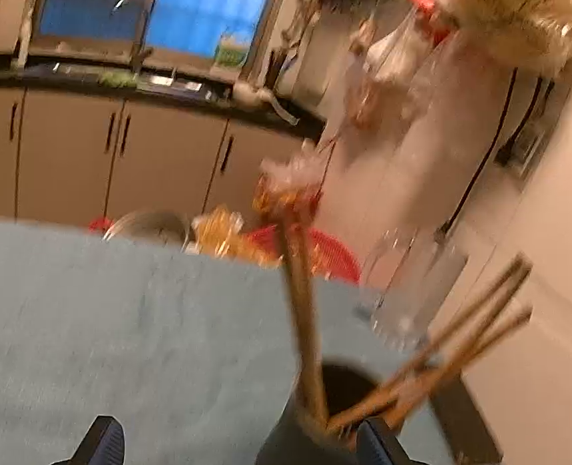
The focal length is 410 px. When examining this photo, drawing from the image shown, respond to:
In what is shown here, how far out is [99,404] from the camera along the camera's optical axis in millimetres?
282

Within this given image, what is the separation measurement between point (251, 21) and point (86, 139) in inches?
41.79

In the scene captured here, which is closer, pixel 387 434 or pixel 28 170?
pixel 387 434

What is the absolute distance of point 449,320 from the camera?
710 millimetres

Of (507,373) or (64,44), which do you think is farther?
(64,44)

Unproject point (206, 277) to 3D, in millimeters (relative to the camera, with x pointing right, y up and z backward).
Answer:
(-100, -56, -509)

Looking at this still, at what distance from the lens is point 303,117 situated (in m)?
1.560

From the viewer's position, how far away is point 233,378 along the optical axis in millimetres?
368

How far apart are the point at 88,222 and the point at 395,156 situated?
3.692 ft

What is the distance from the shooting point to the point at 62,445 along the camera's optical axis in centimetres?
23.5

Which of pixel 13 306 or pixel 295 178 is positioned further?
pixel 295 178

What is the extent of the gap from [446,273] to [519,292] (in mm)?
198

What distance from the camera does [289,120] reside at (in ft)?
4.863

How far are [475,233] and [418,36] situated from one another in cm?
48.7

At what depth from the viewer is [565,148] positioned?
0.534m

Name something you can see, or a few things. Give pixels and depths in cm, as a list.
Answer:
- dark cup (305,449): 23.1 cm
- blue cloth (24,366): 28.2 cm

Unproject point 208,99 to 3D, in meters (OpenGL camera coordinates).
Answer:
(-0.267, 0.493, -1.424)

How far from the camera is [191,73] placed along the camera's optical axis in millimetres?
1768
